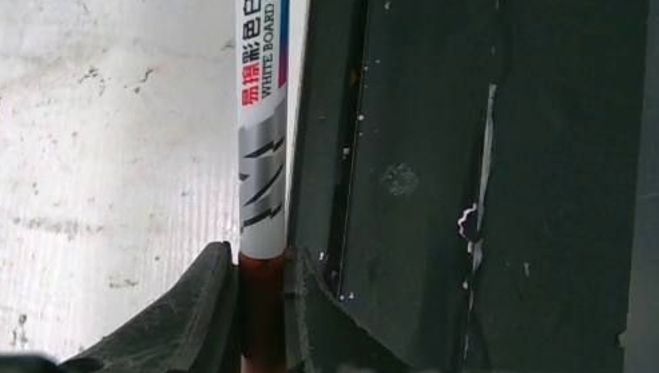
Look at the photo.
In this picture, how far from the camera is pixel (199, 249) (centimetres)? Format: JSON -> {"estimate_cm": 28}
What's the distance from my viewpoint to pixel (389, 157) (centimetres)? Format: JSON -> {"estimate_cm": 28}
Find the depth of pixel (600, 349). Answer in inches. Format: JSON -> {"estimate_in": 11}
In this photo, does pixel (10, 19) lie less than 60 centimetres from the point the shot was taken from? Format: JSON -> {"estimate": true}
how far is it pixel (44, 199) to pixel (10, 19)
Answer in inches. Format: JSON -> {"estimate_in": 4}
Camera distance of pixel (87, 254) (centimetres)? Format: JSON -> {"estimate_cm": 28}
